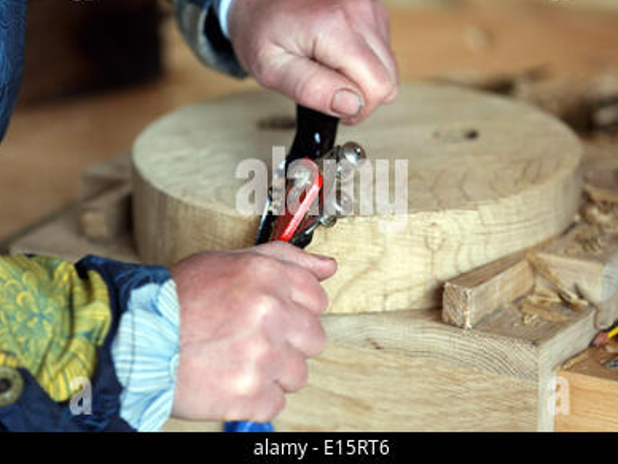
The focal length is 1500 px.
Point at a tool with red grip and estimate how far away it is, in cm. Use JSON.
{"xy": [308, 198], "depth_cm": 101.1}
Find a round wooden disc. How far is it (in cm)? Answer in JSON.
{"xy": [448, 187], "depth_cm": 111.4}
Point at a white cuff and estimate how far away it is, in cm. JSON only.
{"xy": [148, 354], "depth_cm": 89.0}
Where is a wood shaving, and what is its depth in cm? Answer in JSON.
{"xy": [615, 195], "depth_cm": 121.7}
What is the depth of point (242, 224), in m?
1.08
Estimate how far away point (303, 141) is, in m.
1.11
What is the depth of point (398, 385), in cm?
108.0
